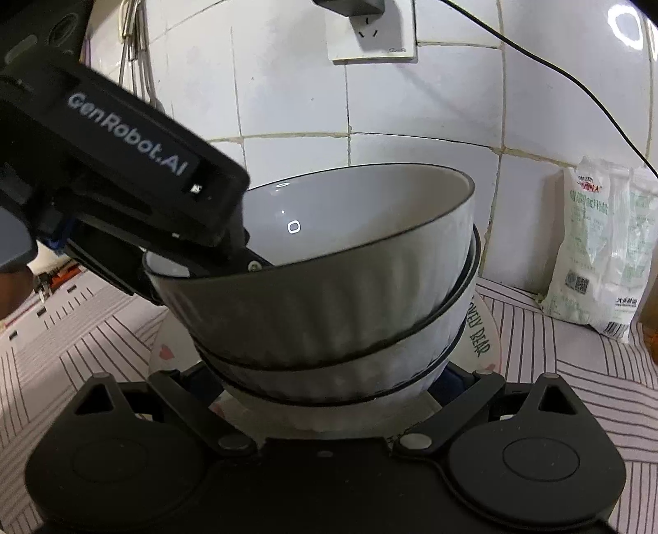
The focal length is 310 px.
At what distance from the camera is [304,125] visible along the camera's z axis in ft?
1.056

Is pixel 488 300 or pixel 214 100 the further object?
pixel 214 100

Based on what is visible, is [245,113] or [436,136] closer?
[436,136]

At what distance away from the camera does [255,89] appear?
0.324 metres

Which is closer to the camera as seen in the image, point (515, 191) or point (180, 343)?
point (180, 343)

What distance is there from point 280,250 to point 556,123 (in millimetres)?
263

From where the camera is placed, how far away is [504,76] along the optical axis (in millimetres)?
192

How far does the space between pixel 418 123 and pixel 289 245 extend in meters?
0.203

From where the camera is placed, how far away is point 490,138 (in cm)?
23.3

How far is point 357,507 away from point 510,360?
0.211m

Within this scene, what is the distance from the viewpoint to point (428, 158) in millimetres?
276

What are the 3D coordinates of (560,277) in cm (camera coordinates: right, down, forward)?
(20.9, -0.5, 21.8)

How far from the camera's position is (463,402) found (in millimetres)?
70

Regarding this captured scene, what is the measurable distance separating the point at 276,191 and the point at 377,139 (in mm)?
186

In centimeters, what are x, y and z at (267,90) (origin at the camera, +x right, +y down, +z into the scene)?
(-7.3, -23.7, 31.7)

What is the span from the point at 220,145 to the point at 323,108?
0.184 meters

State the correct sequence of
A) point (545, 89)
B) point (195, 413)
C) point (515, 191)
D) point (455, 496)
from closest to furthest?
point (455, 496), point (195, 413), point (545, 89), point (515, 191)

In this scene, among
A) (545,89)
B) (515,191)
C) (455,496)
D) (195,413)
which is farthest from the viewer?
(515,191)

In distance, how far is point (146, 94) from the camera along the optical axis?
0.406 metres

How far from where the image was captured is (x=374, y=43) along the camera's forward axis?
228mm

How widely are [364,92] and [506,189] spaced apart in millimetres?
171

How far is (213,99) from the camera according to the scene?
1.184 feet

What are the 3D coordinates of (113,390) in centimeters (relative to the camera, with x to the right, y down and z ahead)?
(-6.0, 3.0, 6.7)
